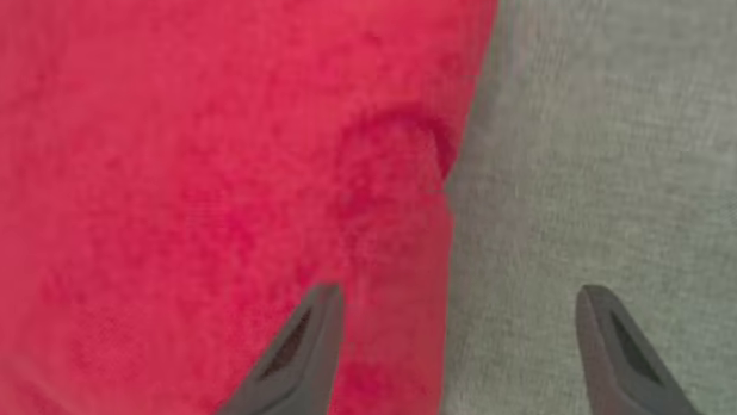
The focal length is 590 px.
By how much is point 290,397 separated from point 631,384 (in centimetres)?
4.7

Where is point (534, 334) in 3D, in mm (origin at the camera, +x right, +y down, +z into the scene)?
(42, 32, 144)

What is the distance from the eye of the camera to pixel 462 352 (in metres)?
0.150

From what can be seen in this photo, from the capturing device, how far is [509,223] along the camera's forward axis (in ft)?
0.478

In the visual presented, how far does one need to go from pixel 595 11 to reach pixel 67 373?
0.159 meters

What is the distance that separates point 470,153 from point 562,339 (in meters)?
0.052

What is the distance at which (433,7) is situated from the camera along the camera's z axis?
122 millimetres

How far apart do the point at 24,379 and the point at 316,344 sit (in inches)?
4.26

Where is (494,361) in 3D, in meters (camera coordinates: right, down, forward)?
(0.032, 0.040, 0.148)

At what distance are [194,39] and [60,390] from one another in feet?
0.306

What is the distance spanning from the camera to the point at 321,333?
0.094 m

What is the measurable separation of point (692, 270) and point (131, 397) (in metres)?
0.139

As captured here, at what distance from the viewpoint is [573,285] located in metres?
0.141

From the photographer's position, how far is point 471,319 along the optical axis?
149 millimetres

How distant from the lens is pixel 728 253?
0.425 ft

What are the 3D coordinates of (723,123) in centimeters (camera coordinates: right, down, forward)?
(8.5, -2.0, 13.0)

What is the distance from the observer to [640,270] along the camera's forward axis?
0.136 meters

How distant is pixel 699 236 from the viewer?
132mm
